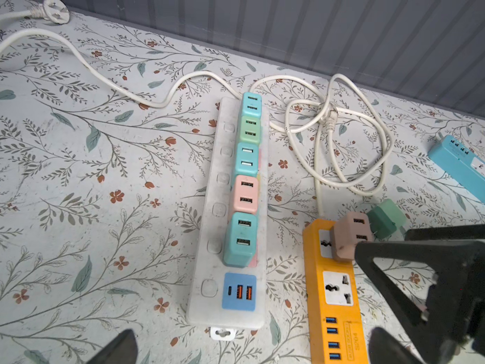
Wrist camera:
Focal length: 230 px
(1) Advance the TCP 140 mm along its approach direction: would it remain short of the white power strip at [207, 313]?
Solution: nope
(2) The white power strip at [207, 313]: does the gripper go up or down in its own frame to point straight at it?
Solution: down
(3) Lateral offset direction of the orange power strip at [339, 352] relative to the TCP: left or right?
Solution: right
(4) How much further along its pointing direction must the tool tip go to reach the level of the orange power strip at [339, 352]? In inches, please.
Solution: 3.4
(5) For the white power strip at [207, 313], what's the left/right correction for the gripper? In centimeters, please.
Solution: 4.3 left
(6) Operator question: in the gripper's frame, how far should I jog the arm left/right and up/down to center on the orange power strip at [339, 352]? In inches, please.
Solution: 3.5 right; 5.6 down
